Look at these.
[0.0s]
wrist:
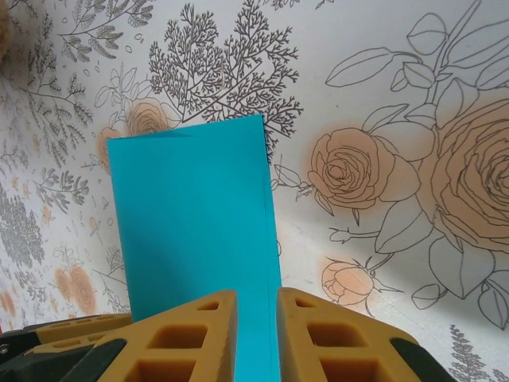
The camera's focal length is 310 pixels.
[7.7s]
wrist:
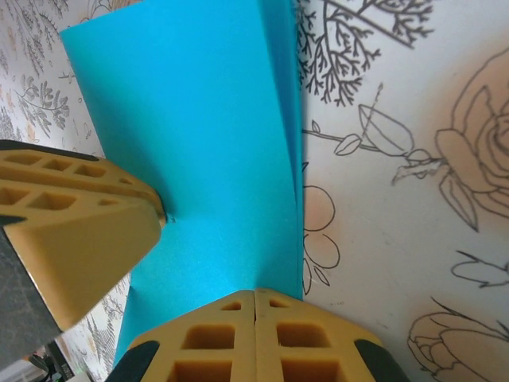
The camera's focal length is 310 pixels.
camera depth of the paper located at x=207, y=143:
3 in
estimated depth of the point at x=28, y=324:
3 in
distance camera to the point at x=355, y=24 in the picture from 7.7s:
2 in
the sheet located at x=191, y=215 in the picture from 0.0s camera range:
6 in
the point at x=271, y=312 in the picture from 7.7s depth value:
3 in
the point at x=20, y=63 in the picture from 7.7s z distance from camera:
8 in
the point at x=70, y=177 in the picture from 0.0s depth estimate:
9 in
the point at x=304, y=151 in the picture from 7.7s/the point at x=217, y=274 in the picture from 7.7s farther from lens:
the point at x=217, y=274 in the picture from 7.7s
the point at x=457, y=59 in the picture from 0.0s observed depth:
3 in
